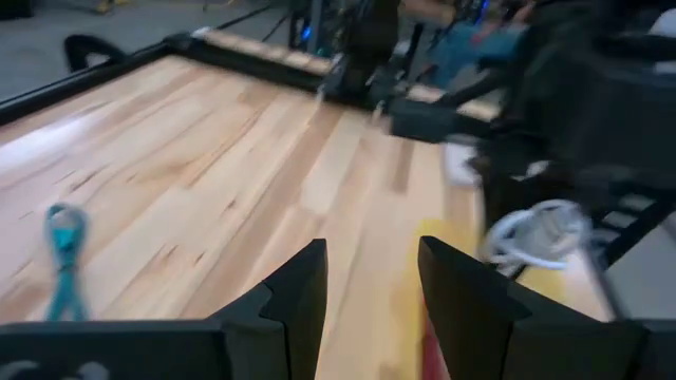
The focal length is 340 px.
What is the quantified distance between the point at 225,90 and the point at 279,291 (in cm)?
58.7

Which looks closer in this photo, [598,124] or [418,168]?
[598,124]

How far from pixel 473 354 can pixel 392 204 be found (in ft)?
1.210

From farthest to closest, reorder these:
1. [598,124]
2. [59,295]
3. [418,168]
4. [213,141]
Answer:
[418,168]
[213,141]
[59,295]
[598,124]

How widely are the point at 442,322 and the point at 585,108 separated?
121mm

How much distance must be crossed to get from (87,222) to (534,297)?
383 mm

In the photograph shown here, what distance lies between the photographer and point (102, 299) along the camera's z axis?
0.892ft

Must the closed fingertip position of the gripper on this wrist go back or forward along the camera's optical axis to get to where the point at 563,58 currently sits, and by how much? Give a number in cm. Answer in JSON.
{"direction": "forward", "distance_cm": 5.3}

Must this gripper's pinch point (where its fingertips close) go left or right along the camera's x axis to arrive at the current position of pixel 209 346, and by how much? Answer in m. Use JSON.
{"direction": "left", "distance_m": 0.024}

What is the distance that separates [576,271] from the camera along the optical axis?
0.405m

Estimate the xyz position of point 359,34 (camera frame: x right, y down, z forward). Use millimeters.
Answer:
(29, -252, 539)

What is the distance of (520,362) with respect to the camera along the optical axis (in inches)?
2.18

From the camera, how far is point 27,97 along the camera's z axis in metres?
0.434

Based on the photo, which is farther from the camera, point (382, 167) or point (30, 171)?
point (382, 167)

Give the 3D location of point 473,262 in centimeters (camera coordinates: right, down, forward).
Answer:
(3.3, 1.7, 8.5)

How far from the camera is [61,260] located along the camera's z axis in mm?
287

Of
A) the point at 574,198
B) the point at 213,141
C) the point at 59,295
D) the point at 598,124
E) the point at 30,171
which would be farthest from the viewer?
the point at 213,141

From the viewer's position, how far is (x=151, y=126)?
1.531 ft

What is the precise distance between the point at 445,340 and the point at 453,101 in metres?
0.571

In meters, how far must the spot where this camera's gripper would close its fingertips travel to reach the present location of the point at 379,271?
0.249

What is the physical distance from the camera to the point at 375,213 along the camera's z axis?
1.367 ft

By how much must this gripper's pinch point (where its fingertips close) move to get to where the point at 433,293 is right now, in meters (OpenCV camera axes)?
(0.015, 0.008, -0.018)

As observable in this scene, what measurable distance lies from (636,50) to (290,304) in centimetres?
19.7

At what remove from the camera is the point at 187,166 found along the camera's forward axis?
417mm

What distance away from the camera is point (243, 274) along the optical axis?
316 mm

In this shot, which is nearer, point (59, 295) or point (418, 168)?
point (59, 295)

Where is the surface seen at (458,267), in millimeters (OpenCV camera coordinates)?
(28, 18, 81)
